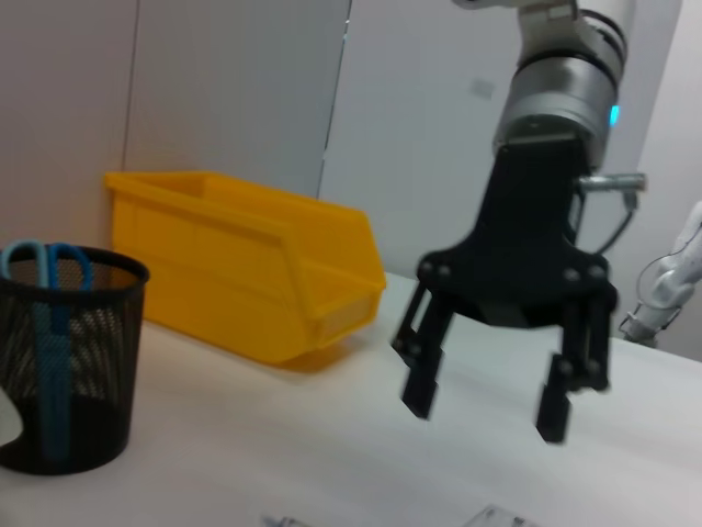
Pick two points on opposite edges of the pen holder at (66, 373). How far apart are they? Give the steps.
True span ≈ 12.7 cm
Edge pixels: (74, 245), (74, 472)
Apparent span = 472 − 245 = 227 px
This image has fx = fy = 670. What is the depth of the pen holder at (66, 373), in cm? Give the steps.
Depth = focal length × true span / apparent span = 670 × 12.7 / 227 = 37.5 cm
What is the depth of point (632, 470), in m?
0.482
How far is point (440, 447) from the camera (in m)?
0.459
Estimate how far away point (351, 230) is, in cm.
60.8
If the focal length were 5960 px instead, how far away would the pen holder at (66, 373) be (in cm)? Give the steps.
Depth = focal length × true span / apparent span = 5960 × 12.7 / 227 = 333.4 cm
